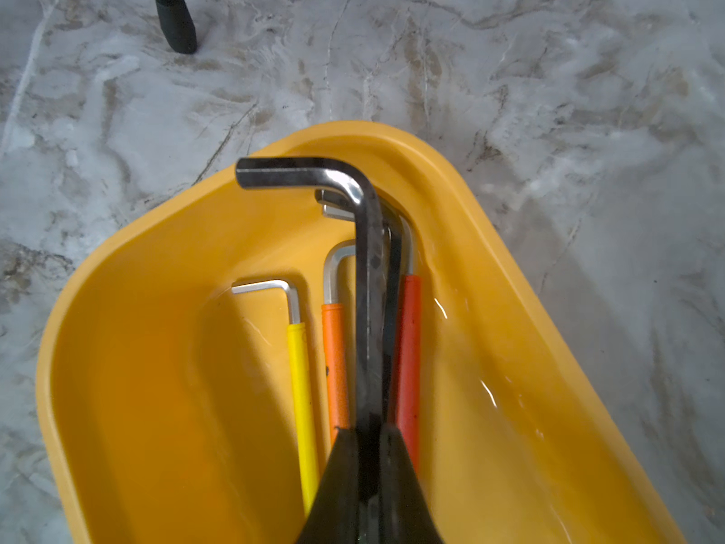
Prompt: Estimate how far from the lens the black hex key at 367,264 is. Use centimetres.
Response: Maybe 9.2 centimetres.

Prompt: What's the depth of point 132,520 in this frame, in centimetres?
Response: Roughly 10.4 centimetres from the viewpoint.

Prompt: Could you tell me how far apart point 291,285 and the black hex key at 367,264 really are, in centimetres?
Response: Around 8.3 centimetres, point to point.

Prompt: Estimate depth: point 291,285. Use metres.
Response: That's 0.164 metres.

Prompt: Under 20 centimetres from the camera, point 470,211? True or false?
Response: true

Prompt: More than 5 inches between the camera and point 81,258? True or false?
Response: true

